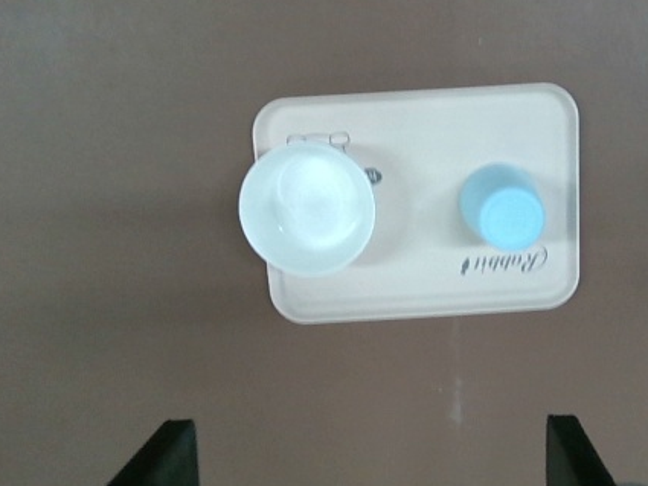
### Please say if the light blue cup located at [500, 204] is on the left or right of the tool.
For the light blue cup located at [500, 204], it's right.

### Compute the distance along the gripper's forward axis from the finger tips to the light blue cup located at [500, 204].
The light blue cup located at [500, 204] is 31.9cm ahead.

